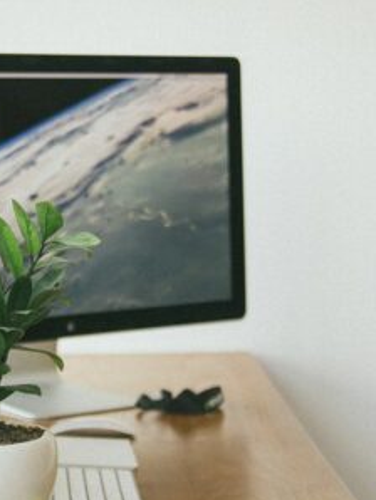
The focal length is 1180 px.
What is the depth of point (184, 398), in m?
1.646
